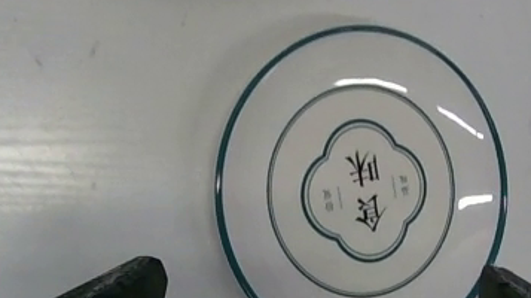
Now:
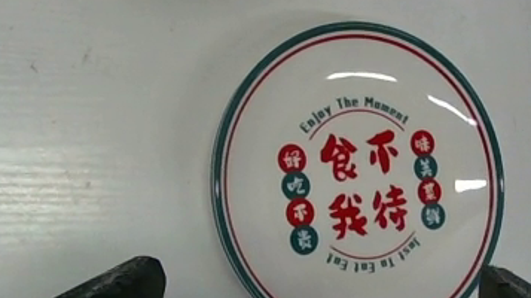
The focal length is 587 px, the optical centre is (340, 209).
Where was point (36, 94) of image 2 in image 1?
[41, 90]
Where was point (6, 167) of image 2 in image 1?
[9, 166]
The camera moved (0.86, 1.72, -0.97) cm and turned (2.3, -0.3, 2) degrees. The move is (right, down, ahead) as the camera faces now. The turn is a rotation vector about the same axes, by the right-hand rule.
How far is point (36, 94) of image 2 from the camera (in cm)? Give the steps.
In image 1: (41, 90)
Lens distortion: small
With the camera's turn undone = (41, 90) rotated by (-2.3, 0.3, -2) degrees = (43, 125)
Parallax in y = 125 - 94 = 31 px
Pixels from centre = 125 - 209 = -84 px
Depth = (focal length * move down - pixels from centre * move ahead) / parallax = (587 * 1.72 - (-84) * (-0.97)) / 31 = (1009.64 - 81.48) / 31 = 928.16 / 31 = 29.9 cm
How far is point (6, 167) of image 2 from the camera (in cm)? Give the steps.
In image 1: (9, 166)
Lens distortion: small
With the camera's turn undone = (9, 166) rotated by (-2.3, 0.3, -2) degrees = (13, 201)
Parallax in y = 201 - 167 = 34 px
Pixels from centre = 201 - 209 = -8 px
Depth = (focal length * move down - pixels from centre * move ahead) / parallax = (587 * 1.72 - (-8) * (-0.97)) / 34 = (1009.64 - 7.76) / 34 = 1001.88 / 34 = 29.5 cm
